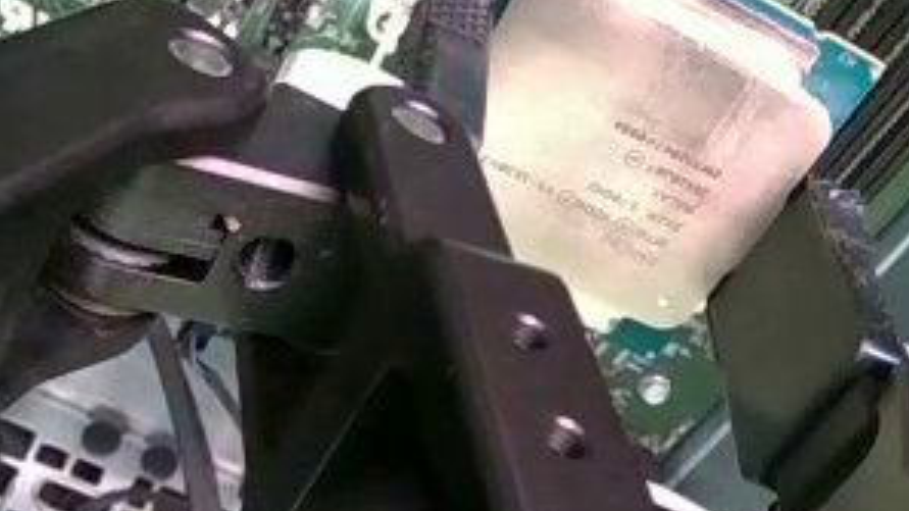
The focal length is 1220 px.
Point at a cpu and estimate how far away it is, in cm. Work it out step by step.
Location: (665, 133)
Edge pixels: (488, 44), (777, 212)
Size in the image = sqrt((777 - 488)**2 + (212 - 44)**2) = 334 px
Real size ~ 4.2 cm
Depth = focal length * real size / size in the image = 1220 * 4.2 / 334 = 15.3 cm
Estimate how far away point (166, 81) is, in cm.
9.9
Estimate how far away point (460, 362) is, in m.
0.080
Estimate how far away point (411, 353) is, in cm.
8.7
